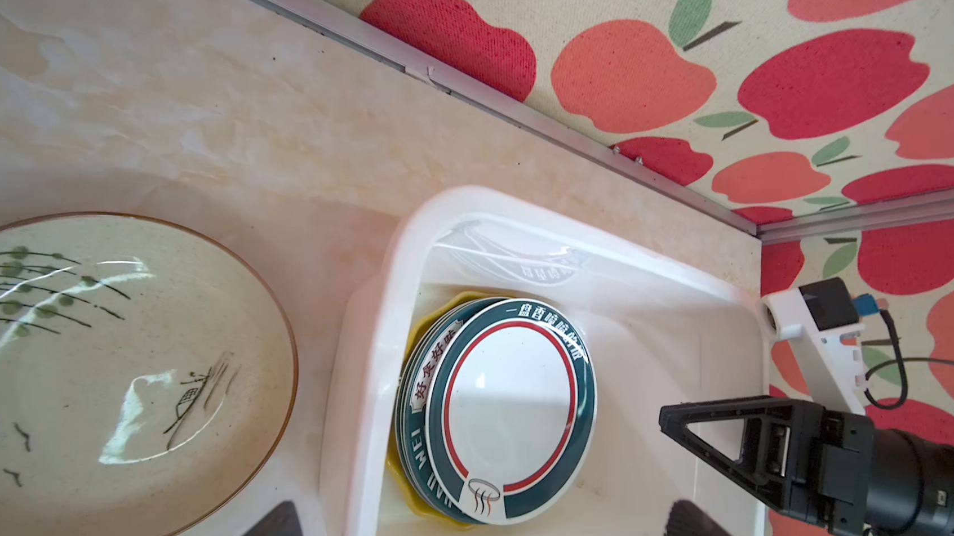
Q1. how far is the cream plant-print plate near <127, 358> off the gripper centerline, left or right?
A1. 21.9 centimetres to the left

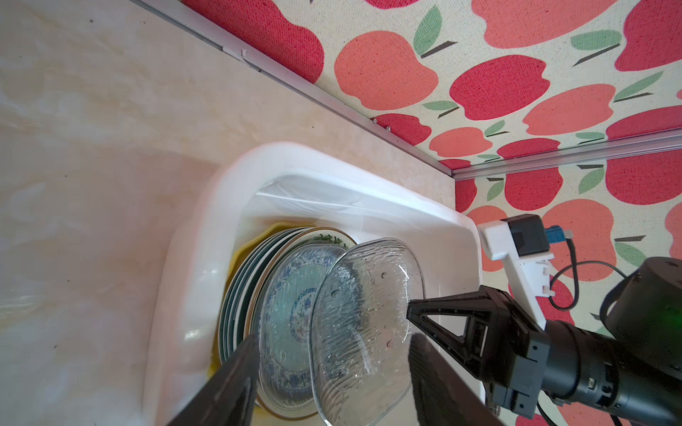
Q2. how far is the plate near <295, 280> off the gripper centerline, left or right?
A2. 4.5 centimetres to the left

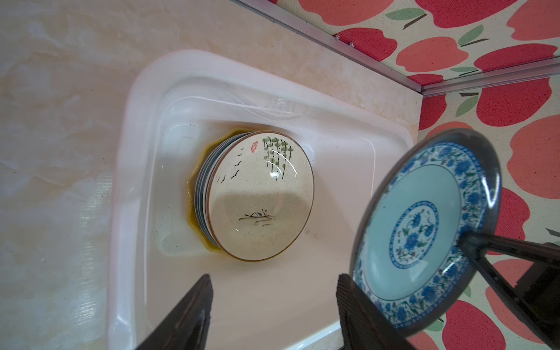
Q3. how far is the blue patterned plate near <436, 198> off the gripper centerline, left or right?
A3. 12.8 centimetres to the right

